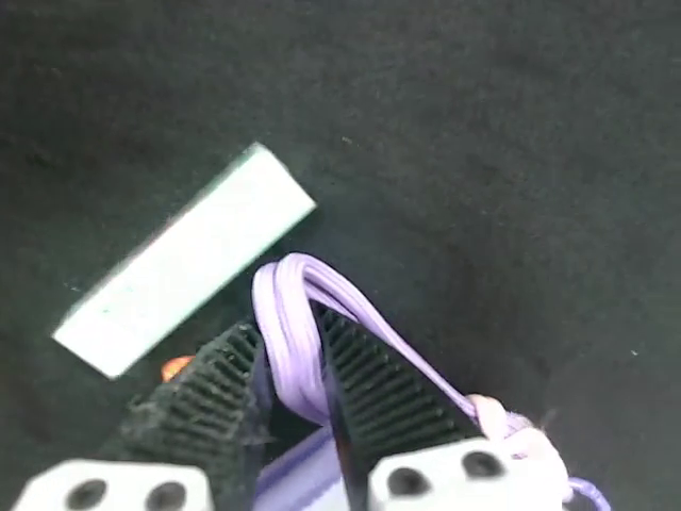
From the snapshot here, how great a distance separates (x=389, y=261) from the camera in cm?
13.5

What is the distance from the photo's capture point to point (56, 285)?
12.1 cm

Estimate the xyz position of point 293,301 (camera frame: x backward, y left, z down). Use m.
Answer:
(-0.120, 0.010, 0.013)

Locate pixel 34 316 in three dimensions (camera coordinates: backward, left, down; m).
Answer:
(-0.122, 0.076, 0.017)

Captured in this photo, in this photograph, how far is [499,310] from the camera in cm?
14.6

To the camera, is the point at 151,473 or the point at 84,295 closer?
the point at 151,473

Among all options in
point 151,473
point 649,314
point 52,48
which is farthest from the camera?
point 649,314

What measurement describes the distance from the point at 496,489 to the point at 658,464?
15.1cm

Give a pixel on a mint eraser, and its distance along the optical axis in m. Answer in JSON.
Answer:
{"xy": [183, 263], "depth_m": 0.117}

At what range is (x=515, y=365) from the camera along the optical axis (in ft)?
0.50

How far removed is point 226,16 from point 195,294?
6.5cm

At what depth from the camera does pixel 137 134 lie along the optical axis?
114mm

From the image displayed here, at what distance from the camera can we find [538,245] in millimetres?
143

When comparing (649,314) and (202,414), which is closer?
(202,414)

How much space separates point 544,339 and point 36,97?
0.15 metres

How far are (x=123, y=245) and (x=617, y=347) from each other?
0.15 meters

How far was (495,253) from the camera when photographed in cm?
14.1

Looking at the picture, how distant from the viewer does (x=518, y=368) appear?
15.4 centimetres
